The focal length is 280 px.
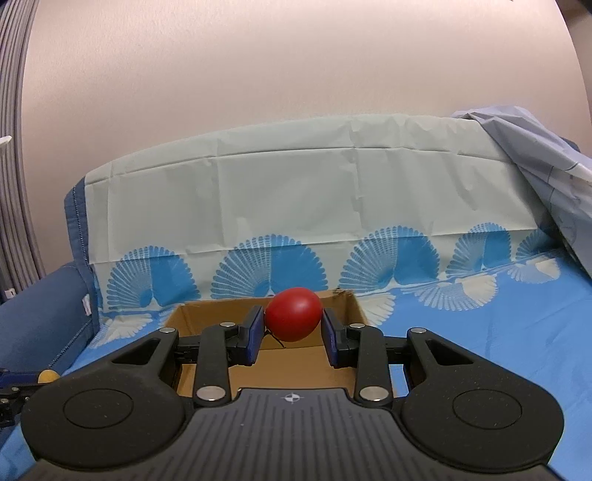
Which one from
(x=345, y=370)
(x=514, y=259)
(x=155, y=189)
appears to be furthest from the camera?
(x=514, y=259)

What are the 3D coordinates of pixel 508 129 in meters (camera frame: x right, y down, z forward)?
(0.631, -0.349, 0.567)

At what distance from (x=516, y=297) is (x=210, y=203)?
0.761m

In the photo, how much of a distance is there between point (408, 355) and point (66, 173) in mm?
1104

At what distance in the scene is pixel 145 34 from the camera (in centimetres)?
61.7

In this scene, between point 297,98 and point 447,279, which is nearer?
point 447,279

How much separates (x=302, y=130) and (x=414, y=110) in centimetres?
40.9

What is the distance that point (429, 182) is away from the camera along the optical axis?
0.626m

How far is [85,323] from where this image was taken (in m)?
0.546

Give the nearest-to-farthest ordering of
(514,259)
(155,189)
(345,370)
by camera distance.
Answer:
1. (345,370)
2. (155,189)
3. (514,259)

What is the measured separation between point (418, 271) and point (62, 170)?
1201 millimetres

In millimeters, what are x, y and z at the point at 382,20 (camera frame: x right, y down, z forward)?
(297, -760, 653)

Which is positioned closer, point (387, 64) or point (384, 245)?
point (384, 245)

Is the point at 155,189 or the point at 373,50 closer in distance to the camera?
the point at 155,189

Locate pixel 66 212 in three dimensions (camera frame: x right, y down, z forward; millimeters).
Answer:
(-636, -101, 577)

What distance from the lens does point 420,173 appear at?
24.58 inches

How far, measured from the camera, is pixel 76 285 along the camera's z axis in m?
0.550

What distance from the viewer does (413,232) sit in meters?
0.631

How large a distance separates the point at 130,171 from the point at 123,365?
69.0 cm

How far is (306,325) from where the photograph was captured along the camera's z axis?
132 mm

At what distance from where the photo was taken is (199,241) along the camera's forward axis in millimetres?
617

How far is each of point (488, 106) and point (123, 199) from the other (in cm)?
121.9

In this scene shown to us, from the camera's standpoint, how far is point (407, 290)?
2.055 feet
